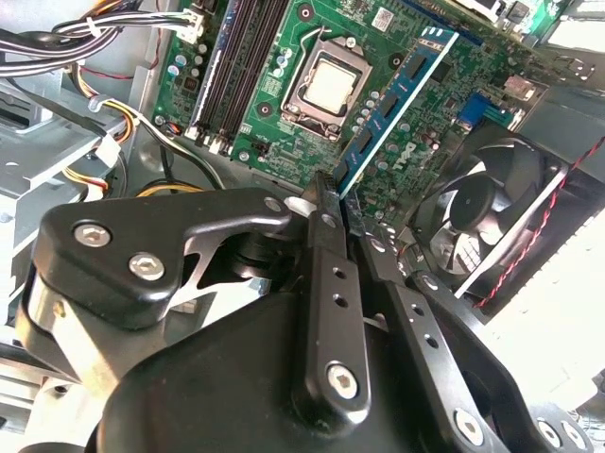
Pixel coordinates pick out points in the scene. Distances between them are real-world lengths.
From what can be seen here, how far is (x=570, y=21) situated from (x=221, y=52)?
24.0cm

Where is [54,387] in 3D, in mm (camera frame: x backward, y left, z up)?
(-435, 290, -193)

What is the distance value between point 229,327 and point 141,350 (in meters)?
0.02

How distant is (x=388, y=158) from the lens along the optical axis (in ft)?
1.04

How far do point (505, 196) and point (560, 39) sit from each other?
5.46 inches

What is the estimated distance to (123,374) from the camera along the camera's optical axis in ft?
0.21

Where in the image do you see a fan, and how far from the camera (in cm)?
(492, 217), 21.2 cm

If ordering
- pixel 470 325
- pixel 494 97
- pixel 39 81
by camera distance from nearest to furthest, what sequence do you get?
pixel 470 325 → pixel 39 81 → pixel 494 97

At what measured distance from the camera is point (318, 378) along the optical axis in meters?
0.06

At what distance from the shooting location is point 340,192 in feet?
0.52

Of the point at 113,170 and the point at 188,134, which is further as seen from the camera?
the point at 113,170

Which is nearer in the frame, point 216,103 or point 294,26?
point 294,26

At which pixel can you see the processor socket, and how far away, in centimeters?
[326,79], 27.9 centimeters

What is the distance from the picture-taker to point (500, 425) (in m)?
0.09

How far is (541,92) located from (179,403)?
292 millimetres

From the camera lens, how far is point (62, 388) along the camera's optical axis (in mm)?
439

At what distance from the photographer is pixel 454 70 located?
28.1 centimetres

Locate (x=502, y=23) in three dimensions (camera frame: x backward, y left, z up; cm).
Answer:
(-20.6, -11.2, 11.2)

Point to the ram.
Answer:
(402,99)

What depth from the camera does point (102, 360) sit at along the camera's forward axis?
66mm
